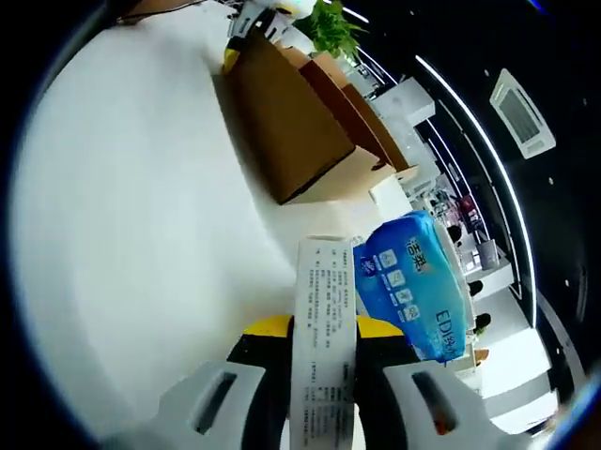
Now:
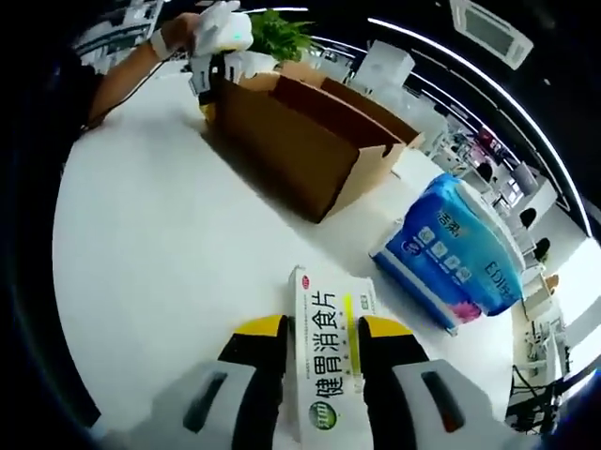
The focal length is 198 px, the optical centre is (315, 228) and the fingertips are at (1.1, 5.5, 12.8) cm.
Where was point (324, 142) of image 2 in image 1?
[325, 125]
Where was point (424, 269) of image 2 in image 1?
[372, 294]
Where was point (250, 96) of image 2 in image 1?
[277, 59]
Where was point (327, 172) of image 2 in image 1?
[313, 155]
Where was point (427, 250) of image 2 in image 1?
[383, 275]
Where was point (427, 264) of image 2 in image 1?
[377, 290]
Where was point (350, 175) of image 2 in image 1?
[335, 169]
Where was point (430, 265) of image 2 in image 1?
[379, 292]
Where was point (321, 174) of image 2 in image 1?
[306, 156]
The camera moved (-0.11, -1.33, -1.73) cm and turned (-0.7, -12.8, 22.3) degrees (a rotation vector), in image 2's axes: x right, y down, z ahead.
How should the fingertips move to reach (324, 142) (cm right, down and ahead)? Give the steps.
Match in image 1: (325, 125)
Lens distortion: too large to triangulate
Depth ~ 16.0 cm
Right of the camera ~ 0.7 cm
Down from the camera ~ -7.5 cm
From the fingertips = (right, down, depth) - fingertips = (0.7, -7.5, 16.0) - (1.1, 5.5, 12.8) = (-0.4, -13.0, 3.2) cm
Between the fingers? no
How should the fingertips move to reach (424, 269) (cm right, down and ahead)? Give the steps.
Match in image 1: (372, 294)
Lens distortion: too large to triangulate
Depth ~ 16.7 cm
Right of the camera ~ 10.4 cm
Down from the camera ~ 3.9 cm
From the fingertips = (right, down, depth) - fingertips = (10.4, 3.9, 16.7) - (1.1, 5.5, 12.8) = (9.3, -1.6, 3.9) cm
Between the fingers? no
